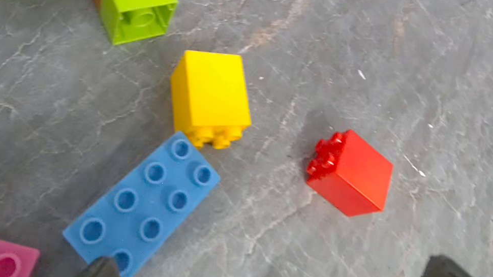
The blue brick at (133, 218) has a width of 3.2 centimetres.
The estimated depth of the blue brick at (133, 218) from the camera is 15.1 centimetres.
In this image, the depth of the yellow brick at (211, 108) is roughly 17.5 centimetres.
